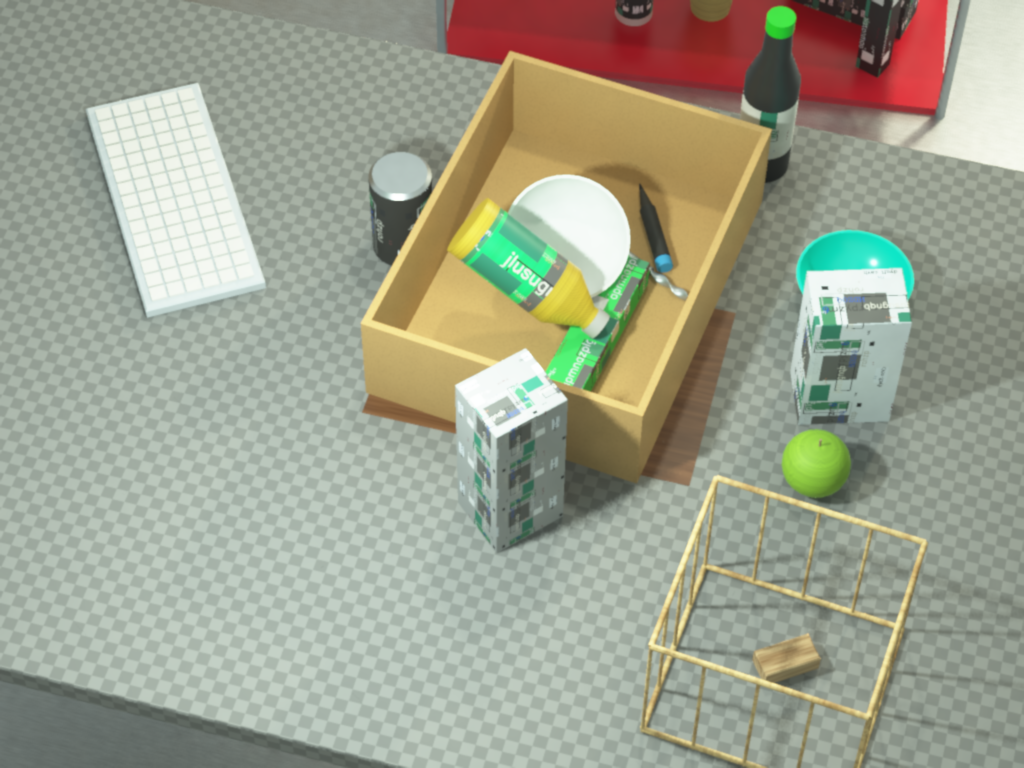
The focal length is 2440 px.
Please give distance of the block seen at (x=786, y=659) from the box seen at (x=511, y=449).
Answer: Around 33 centimetres.
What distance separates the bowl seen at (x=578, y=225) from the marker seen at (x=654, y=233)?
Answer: Straight line: 10 centimetres.
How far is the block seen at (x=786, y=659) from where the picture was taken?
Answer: Its depth is about 233 centimetres.
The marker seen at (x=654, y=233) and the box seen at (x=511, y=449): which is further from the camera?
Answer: The marker, I'd say.
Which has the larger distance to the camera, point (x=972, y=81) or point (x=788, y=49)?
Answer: That would be point (x=972, y=81).
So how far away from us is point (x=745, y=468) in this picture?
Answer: Around 249 centimetres.
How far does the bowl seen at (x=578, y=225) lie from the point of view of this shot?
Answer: 259 centimetres, roughly.
